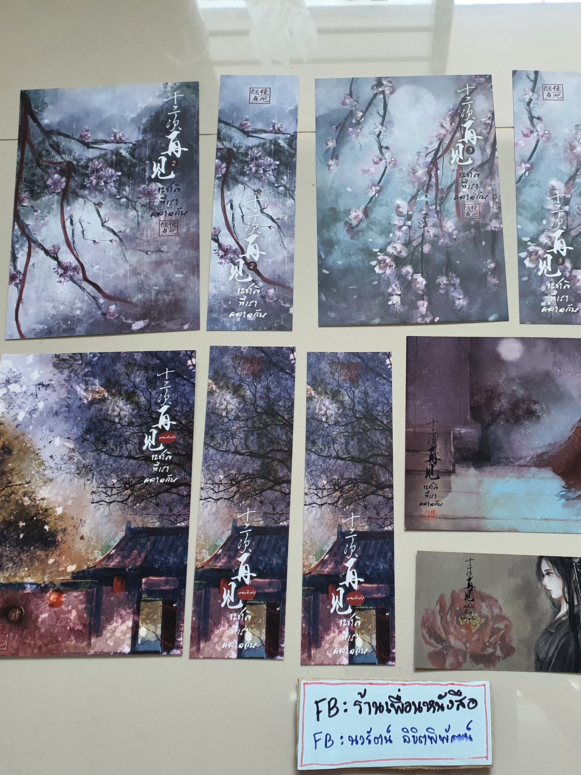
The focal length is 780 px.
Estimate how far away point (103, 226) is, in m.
0.43
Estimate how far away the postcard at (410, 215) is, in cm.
42.9
